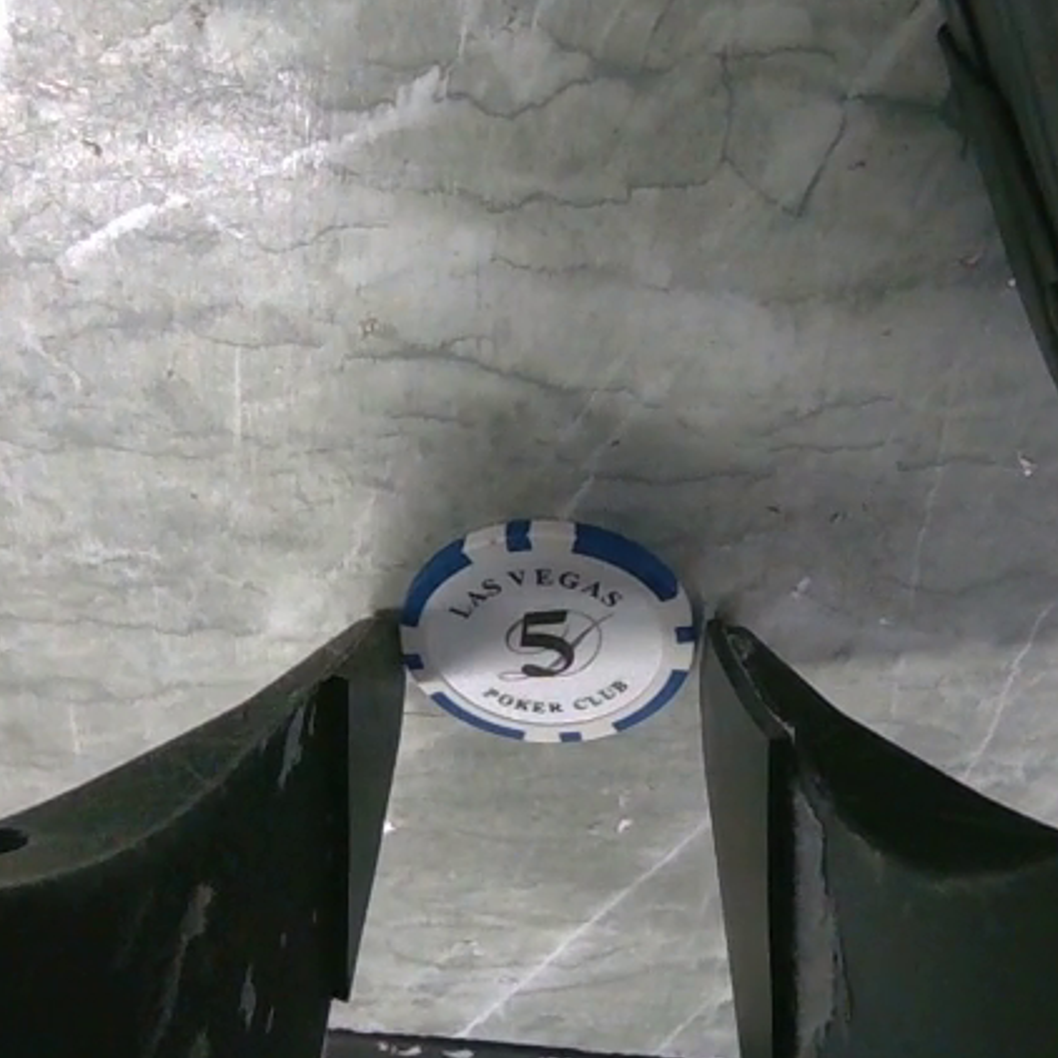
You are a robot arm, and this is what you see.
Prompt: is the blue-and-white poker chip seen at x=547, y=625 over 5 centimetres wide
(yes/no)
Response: No.

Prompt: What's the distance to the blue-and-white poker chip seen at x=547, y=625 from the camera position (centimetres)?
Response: Roughly 14.5 centimetres.

